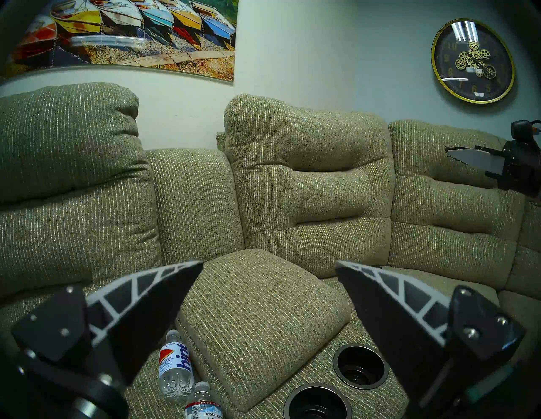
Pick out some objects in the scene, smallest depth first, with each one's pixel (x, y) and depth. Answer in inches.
- clear plastic water bottle: [176, 379]; 12.4 in
- beige fabric sofa: [288, 193]; 27.6 in
- colorful boat painting: [217, 23]; 31.8 in

